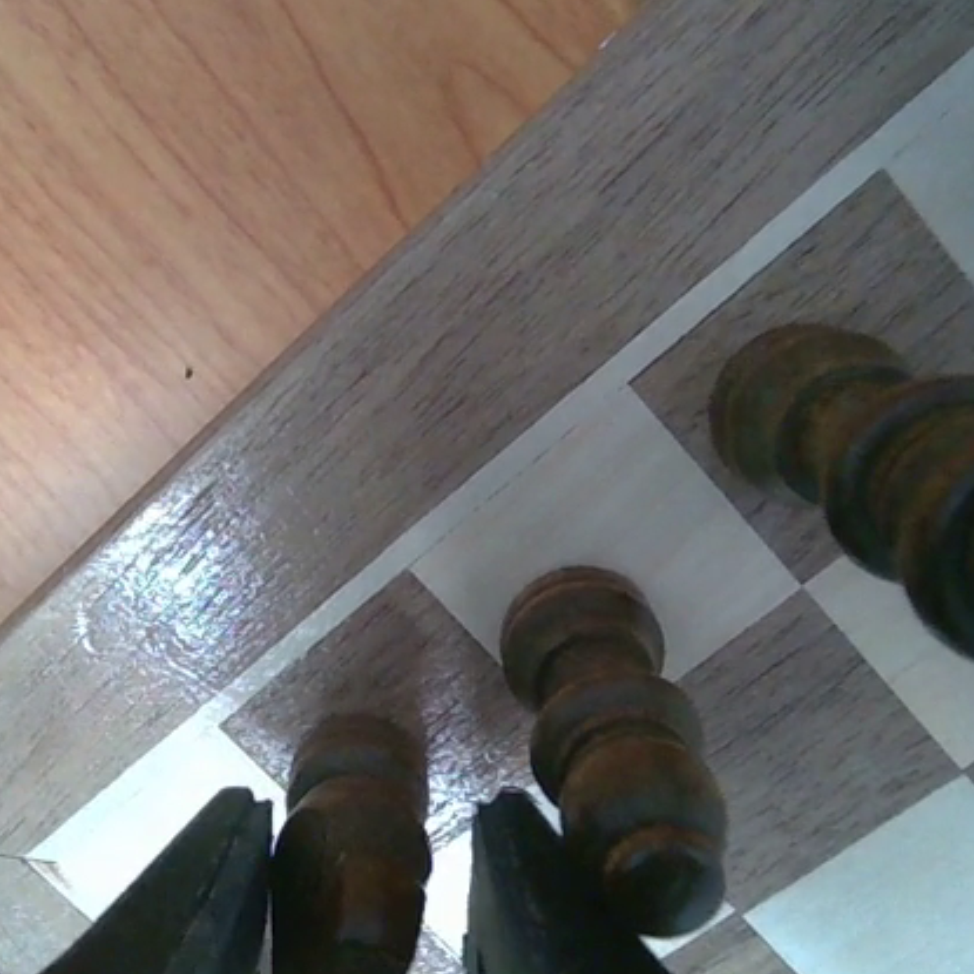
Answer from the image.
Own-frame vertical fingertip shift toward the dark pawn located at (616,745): up
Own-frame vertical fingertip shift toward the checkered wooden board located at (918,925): down
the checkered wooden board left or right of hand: right
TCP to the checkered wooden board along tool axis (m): 0.007
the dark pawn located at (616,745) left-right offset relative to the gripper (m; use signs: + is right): 0.019
